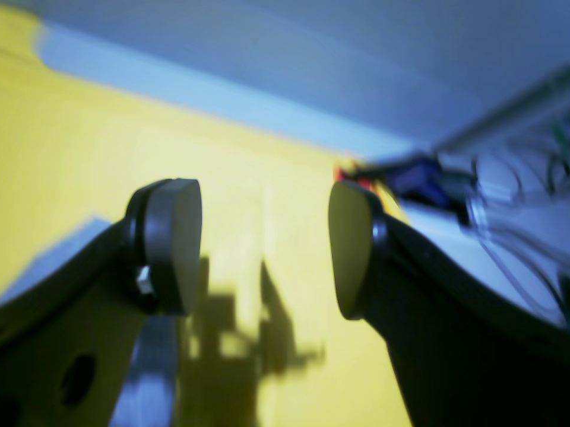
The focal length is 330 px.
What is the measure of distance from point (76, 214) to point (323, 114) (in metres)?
0.34

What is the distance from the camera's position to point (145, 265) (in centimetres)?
8.4

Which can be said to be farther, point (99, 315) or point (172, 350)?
point (172, 350)

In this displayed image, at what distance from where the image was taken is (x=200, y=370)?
0.28 meters

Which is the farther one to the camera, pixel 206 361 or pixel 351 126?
pixel 351 126

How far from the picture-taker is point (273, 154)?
0.40 metres

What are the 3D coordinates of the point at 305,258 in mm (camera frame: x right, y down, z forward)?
(22, 50, 363)

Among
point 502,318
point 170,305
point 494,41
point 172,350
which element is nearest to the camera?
point 502,318

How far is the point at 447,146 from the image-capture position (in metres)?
0.57

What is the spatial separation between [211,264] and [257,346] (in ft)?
0.29

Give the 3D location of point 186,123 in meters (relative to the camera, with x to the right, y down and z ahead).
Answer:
(-0.111, -0.102, 0.360)

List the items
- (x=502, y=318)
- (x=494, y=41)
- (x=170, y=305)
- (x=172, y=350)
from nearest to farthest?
1. (x=502, y=318)
2. (x=170, y=305)
3. (x=172, y=350)
4. (x=494, y=41)

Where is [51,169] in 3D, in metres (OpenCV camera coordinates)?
(-0.208, -0.039, 0.276)

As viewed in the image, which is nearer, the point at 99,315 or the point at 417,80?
the point at 99,315

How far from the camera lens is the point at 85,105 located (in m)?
0.31

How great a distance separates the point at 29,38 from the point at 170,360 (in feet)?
1.15

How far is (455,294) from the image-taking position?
65 mm

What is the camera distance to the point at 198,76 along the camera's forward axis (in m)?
0.40

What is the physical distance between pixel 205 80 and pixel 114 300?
378 mm

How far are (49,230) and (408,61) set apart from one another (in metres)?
0.43

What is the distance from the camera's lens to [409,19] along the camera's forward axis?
0.36 m

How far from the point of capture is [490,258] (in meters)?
0.52

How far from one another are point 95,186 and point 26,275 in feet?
0.30
